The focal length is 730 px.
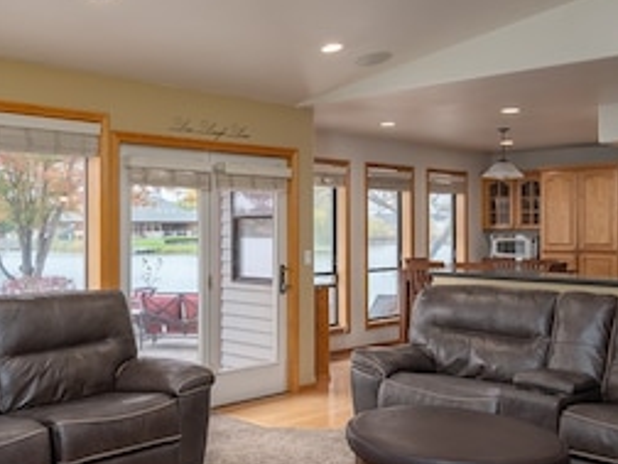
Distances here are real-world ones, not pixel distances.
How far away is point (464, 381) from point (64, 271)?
8.42ft

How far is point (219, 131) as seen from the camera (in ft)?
18.1

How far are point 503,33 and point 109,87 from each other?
257cm

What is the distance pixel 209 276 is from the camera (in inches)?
220

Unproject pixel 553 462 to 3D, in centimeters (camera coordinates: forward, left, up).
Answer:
(303, -91, -90)

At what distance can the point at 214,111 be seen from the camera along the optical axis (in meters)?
5.46

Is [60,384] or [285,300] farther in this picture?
[285,300]

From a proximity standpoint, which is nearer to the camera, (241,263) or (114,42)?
(114,42)

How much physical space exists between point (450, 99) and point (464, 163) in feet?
14.3

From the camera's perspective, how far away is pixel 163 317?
17.5 ft

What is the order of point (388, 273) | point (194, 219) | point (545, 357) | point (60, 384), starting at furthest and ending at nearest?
point (388, 273)
point (194, 219)
point (545, 357)
point (60, 384)

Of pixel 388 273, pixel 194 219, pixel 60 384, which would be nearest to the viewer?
pixel 60 384

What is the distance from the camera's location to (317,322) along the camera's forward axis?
6.56 metres

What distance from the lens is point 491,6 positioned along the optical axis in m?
4.51

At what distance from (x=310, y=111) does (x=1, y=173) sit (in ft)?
9.41

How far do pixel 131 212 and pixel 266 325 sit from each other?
5.39 feet

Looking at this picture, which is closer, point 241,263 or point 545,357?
point 545,357

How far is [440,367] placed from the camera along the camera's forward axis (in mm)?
4803

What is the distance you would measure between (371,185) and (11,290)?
198 inches

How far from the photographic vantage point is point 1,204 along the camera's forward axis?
421cm

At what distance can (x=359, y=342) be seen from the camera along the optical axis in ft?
27.6

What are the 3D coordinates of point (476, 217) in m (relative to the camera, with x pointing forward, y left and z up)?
(10.35, -2.16, 0.20)

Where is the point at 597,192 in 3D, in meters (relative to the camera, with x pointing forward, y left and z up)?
(9.12, -3.22, 0.46)
